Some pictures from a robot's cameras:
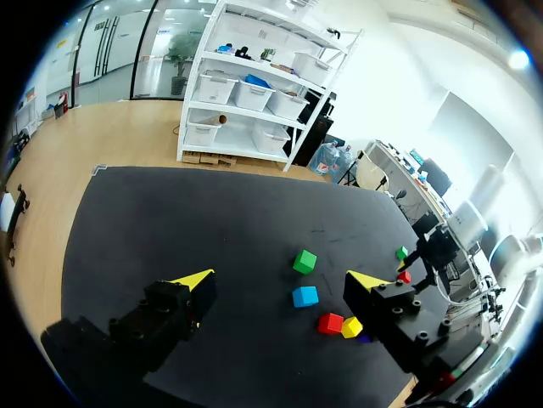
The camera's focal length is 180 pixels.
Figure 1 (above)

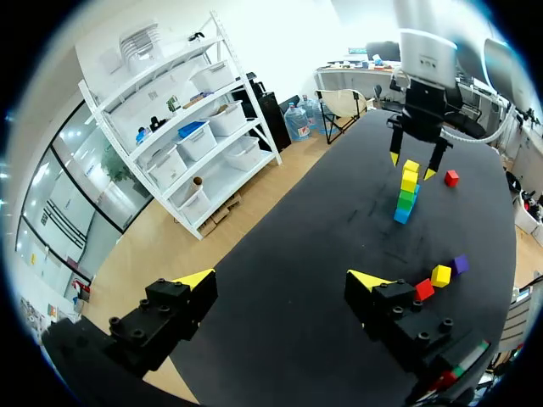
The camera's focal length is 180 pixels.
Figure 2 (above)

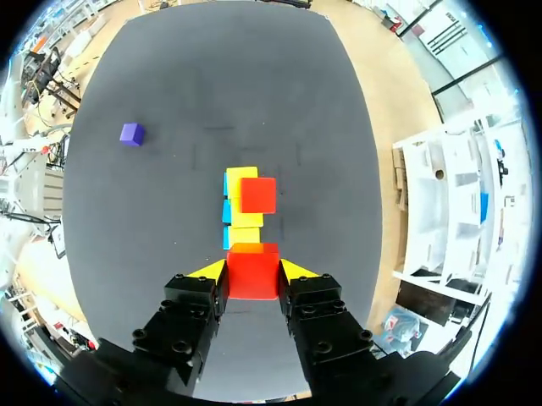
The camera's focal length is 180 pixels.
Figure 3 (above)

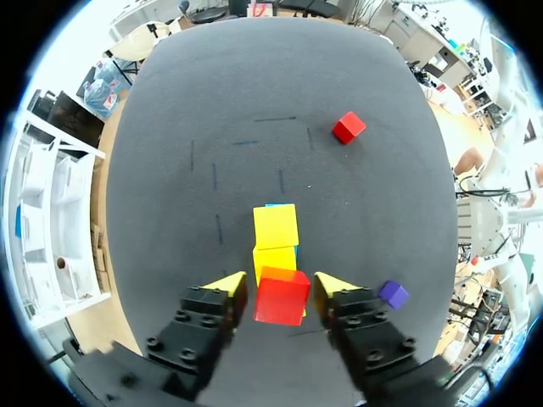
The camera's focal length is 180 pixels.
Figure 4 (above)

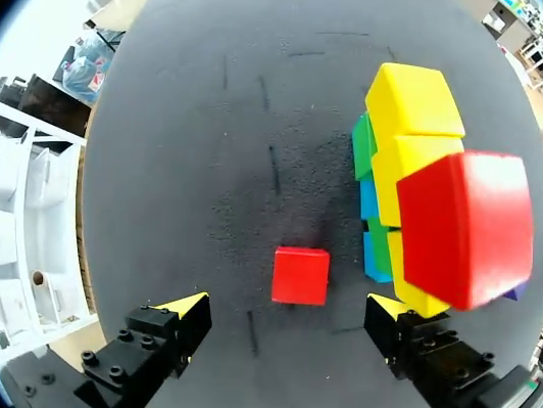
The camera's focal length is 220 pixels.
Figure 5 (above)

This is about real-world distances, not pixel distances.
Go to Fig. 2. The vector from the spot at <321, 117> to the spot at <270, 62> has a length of 102 cm.
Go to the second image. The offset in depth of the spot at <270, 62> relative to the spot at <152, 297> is 168 cm.
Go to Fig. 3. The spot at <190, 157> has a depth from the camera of 25 cm.
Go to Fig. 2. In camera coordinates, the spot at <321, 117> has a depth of 185 cm.
